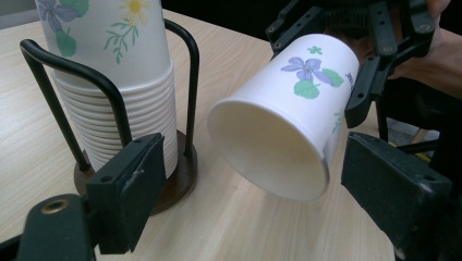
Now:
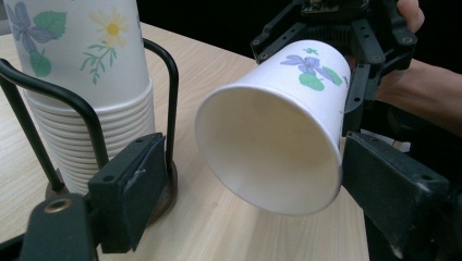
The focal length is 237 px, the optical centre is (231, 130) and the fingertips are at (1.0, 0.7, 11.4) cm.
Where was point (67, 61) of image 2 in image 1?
[91, 40]
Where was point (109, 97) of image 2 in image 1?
[132, 77]
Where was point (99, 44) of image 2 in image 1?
[122, 21]
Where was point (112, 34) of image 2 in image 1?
[134, 11]
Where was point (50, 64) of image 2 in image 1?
[75, 44]
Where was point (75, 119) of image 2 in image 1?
[101, 99]
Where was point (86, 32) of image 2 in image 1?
[109, 9]
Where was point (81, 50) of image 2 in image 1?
[104, 28]
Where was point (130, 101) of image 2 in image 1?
[152, 81]
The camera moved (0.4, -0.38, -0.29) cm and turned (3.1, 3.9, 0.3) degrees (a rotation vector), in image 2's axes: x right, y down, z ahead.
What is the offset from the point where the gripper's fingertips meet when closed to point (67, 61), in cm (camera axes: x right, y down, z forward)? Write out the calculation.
Match in image 1: (91, 40)
Lens distortion: small
Corrected for the turn = (91, 40) rotated by (-3.1, -3.9, -0.3) degrees = (71, 52)
Shift in y = 52 - 61 = -9 px, too small to triangulate
Depth ~ 11.3 cm
Right of the camera = (x - centre x) * depth / focal length = (67 - 231) * 11.3 / 237 = -7.8 cm
Down from the camera = (y - centre y) * depth / focal length = (61 - 130) * 11.3 / 237 = -3.3 cm
Offset = (right, down, depth) - fingertips = (-7.8, -3.3, 11.3) - (1.0, 0.7, 11.4) = (-8.8, -4.0, -0.1) cm
Between the fingers? no
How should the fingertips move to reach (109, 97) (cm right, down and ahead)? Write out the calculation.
Match in image 1: (132, 77)
Lens distortion: small
Corrected for the turn = (132, 77) rotated by (-3.1, -3.9, -0.3) degrees = (113, 89)
Shift in y = 89 - 97 = -8 px, too small to triangulate
Depth ~ 13.2 cm
Right of the camera = (x - centre x) * depth / focal length = (109 - 231) * 13.2 / 237 = -6.8 cm
Down from the camera = (y - centre y) * depth / focal length = (97 - 130) * 13.2 / 237 = -1.8 cm
Offset = (right, down, depth) - fingertips = (-6.8, -1.8, 13.2) - (1.0, 0.7, 11.4) = (-7.8, -2.5, 1.8) cm
Between the fingers? no
